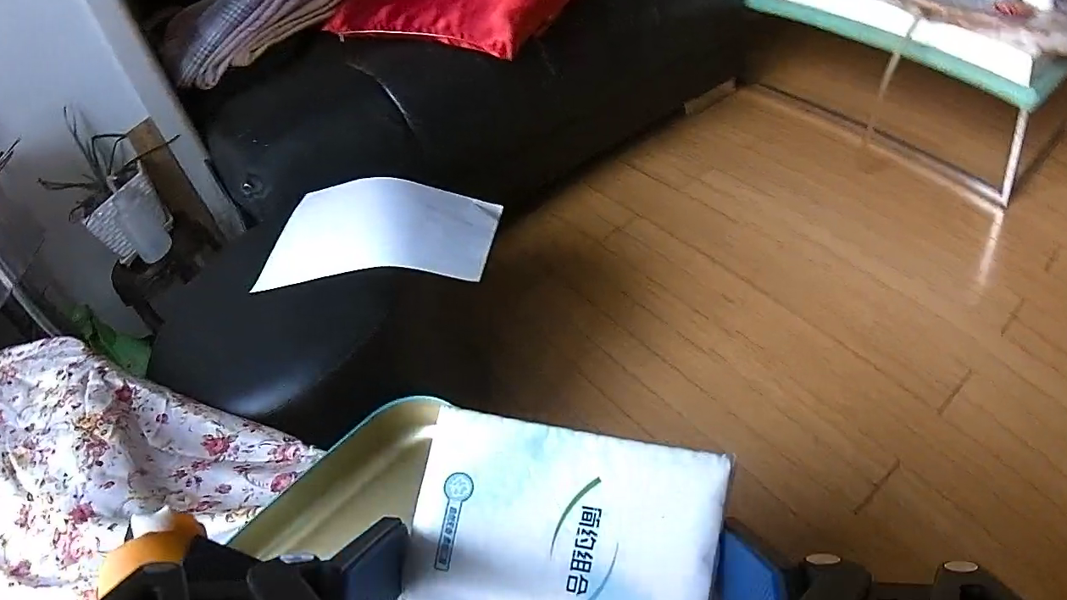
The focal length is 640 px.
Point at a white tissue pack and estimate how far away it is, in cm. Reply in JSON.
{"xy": [572, 528], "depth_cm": 12.5}
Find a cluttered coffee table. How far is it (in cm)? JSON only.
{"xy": [928, 11], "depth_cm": 72.1}
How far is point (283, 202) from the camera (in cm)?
73.2
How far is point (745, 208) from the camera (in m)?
0.938
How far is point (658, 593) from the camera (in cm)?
11.9
